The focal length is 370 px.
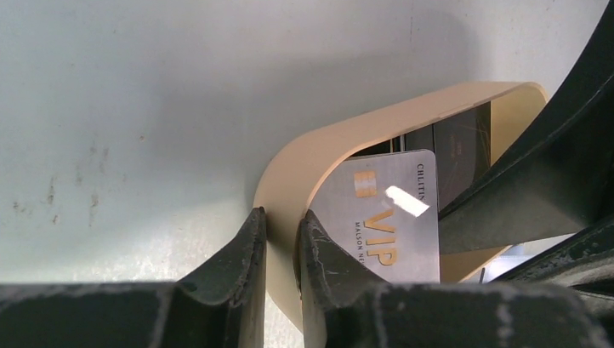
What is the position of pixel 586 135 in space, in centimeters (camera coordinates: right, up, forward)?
(10.2, 1.4, 13.8)

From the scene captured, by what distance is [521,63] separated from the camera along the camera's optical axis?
0.286 m

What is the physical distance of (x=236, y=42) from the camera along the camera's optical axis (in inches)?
5.68

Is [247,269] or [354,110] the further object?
[354,110]

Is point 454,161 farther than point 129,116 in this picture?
Yes

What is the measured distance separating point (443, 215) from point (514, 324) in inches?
5.14

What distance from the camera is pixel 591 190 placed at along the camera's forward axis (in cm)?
15.2

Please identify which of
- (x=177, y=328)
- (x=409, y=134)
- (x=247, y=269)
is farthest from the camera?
(x=409, y=134)

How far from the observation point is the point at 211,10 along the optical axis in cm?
13.5

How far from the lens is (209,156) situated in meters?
0.149

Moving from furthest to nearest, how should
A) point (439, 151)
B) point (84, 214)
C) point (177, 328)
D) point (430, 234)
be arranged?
point (439, 151), point (430, 234), point (84, 214), point (177, 328)

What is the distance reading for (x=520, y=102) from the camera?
0.223m

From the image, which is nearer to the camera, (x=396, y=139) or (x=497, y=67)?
(x=396, y=139)

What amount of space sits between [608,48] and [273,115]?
127mm

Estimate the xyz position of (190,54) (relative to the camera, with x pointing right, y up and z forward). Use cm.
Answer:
(-4.4, 4.5, 13.4)

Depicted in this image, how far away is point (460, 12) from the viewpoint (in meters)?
0.227

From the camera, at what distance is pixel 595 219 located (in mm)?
161

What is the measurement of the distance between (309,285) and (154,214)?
8.6 cm

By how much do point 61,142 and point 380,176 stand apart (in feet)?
0.392

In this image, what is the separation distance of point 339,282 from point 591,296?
0.311 feet

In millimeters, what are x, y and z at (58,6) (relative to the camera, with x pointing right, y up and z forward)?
(-76, 51, 107)

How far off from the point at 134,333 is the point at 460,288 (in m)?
0.029

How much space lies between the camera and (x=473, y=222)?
15.7 centimetres
